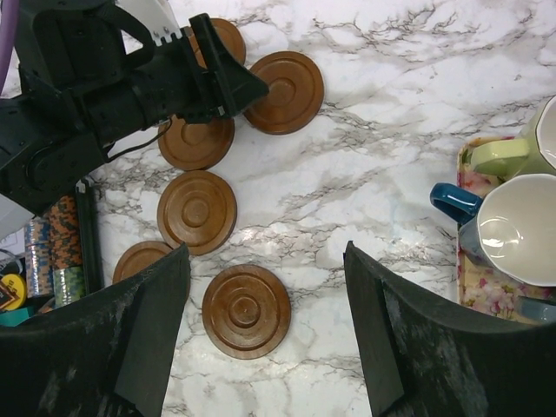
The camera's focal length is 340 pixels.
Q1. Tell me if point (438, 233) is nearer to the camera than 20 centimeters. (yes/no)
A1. No

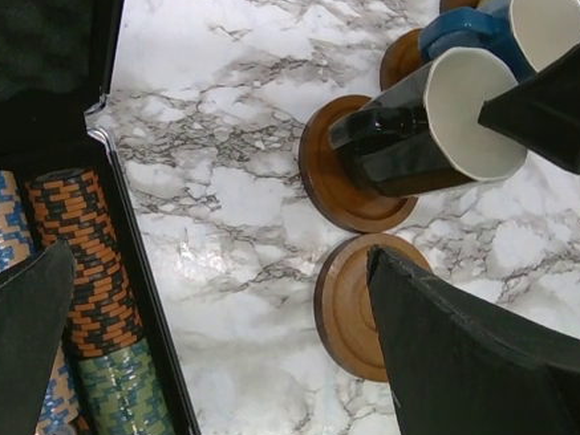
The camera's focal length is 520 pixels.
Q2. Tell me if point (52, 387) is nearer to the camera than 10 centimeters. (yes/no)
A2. No

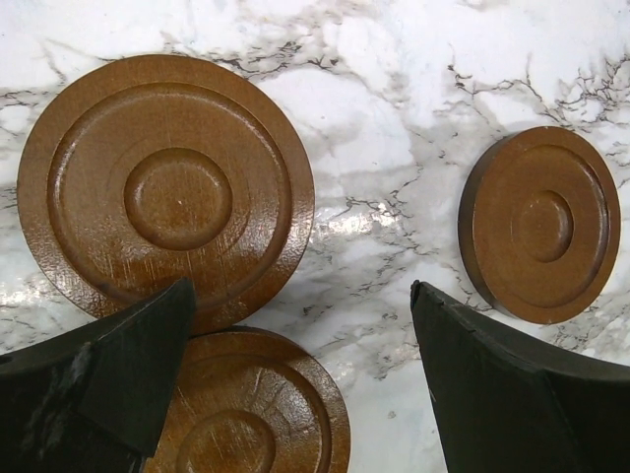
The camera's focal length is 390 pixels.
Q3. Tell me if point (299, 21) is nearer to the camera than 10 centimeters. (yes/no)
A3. No

